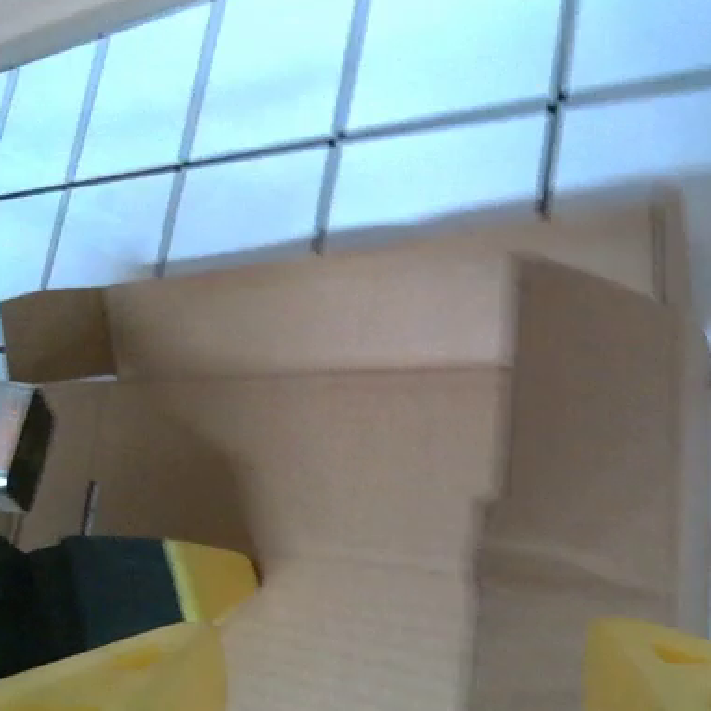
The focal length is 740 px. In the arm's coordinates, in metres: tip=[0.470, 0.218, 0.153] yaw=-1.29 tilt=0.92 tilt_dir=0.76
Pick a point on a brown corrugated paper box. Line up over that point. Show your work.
Brown corrugated paper box: pixel (448, 431)
Where the gripper would land: (664, 638)
Offset right in the picture ≈ -0.063 m
Offset up in the picture ≈ 0.070 m
Picture right, in the arm's axes = (cos(yaw), sin(yaw)) = (cos(-1.29), sin(-1.29)) = (0.277, -0.961)
Picture up, in the arm's axes = (-sin(yaw), cos(yaw)) = (0.961, 0.277)
Move = offset right × picture right + offset up × picture up = -0.063 × (0.277, -0.961) + 0.070 × (0.961, 0.277) = (0.050, 0.080) m
Target = tip + move = (0.470, 0.218) + (0.050, 0.080) = (0.520, 0.298) m
Length of the move = √(0.050² + 0.080²) = 0.094 m
Already lined up (within 0.02 m)? 0.094 ≥ 0.02, so no
